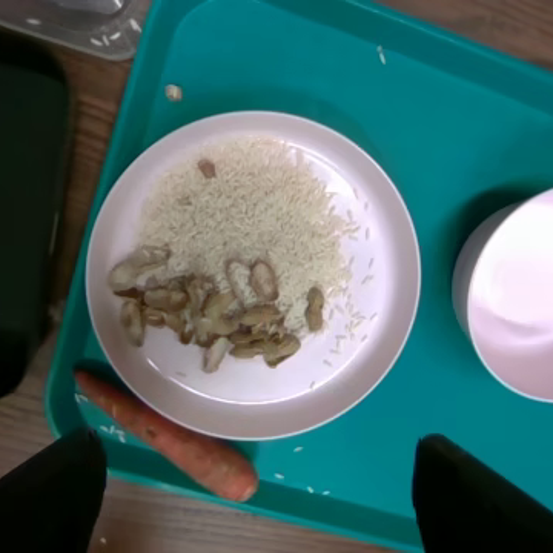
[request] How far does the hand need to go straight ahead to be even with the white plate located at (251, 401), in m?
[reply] 0.173 m
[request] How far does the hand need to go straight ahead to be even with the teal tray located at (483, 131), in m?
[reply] 0.230 m
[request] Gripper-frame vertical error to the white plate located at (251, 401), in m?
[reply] 0.132 m down
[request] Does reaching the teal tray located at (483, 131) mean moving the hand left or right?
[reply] right
